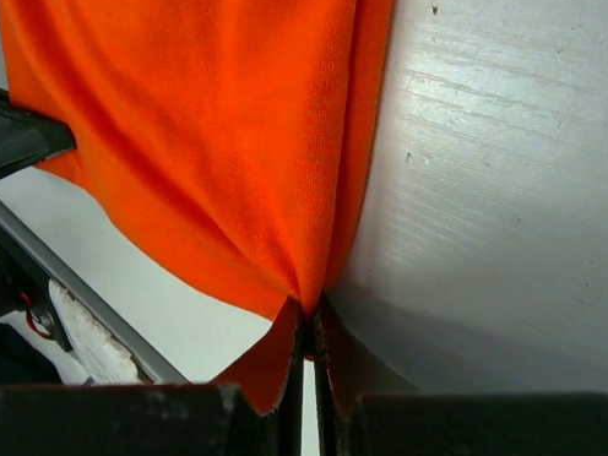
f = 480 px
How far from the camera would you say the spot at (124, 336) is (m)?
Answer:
Looks like 0.31 m.
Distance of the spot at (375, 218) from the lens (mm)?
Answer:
The spot at (375, 218) sits about 118 mm away.
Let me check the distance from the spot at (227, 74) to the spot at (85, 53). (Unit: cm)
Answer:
Roughly 7 cm.
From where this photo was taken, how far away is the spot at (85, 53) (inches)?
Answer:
7 in.
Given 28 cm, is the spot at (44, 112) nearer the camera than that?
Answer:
yes
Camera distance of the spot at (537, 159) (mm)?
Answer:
Its depth is about 85 mm.
